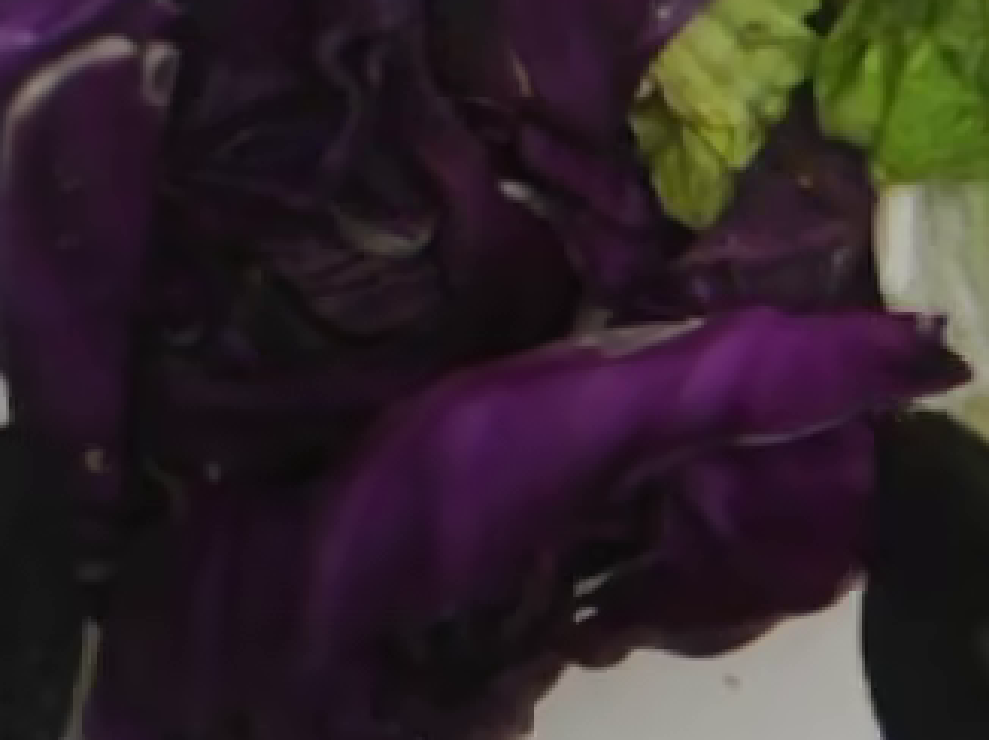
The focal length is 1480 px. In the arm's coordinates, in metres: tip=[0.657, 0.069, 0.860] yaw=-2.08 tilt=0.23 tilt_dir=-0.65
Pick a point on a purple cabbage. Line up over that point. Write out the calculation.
Purple cabbage: at (398, 222)
Spot straight below the gripper: (457, 389)
Error right in the image ≈ -0.006 m
Error up in the image ≈ 0.017 m
Image right, in the arm's axes = (cos(yaw), sin(yaw)) = (cos(-2.08), sin(-2.08)) = (-0.487, -0.873)
Image up, in the arm's axes = (-sin(yaw), cos(yaw)) = (0.873, -0.487)
Move = error right × image right + error up × image up = -0.006 × (-0.487, -0.873) + 0.017 × (0.873, -0.487) = (0.018, -0.003) m
New position = tip + move = (0.657, 0.069) + (0.018, -0.003) = (0.675, 0.066) m
Length of the move = √(0.018² + (-0.003)²) = 0.018 m
Lined up before the move (within 0.02 m)? 0.018 < 0.02, so yes
